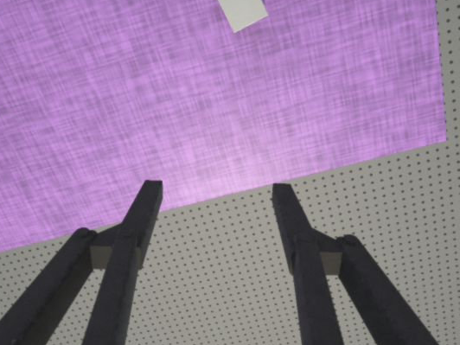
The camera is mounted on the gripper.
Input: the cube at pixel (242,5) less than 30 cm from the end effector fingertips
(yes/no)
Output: Yes.
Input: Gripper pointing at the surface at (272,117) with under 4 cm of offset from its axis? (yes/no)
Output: No.
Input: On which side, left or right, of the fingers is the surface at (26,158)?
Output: My answer: left.
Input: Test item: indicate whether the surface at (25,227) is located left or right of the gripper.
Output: Left, judging by the image.
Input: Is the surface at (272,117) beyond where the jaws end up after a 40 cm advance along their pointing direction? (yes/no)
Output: No.
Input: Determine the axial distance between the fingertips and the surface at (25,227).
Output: 23.1 cm along the approach axis.
